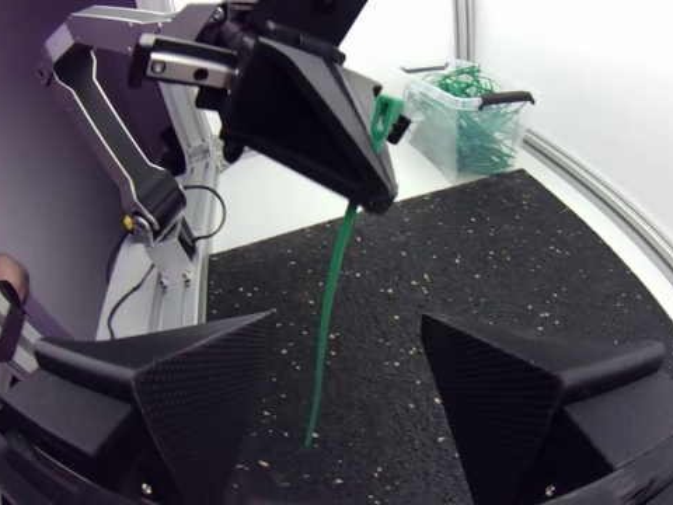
### 19 cm: is the point at (324, 449) farther than that from the camera?
yes

### Tell me how far it is between the point at (439, 453) and the point at (561, 70). [cm]
68.0 cm

### Compare the depth of the point at (361, 403) and the point at (454, 413); which is closer to the camera?
the point at (454, 413)

### What is the distance between the camera and the point at (519, 226), in cm?
42.4 cm

### Estimate depth: the point at (161, 136). [cm]
104.8 cm

### At what distance from the camera does the point at (561, 70) appear, in cm?
43.9 cm

